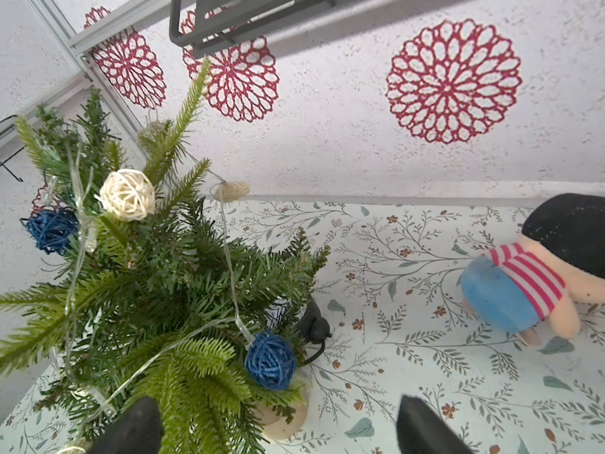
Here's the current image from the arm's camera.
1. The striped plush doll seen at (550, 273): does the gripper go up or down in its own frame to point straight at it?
You'd move down.
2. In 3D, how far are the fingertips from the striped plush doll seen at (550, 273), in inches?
It's 14.4 in.
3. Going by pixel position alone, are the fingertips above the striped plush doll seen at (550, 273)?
No.
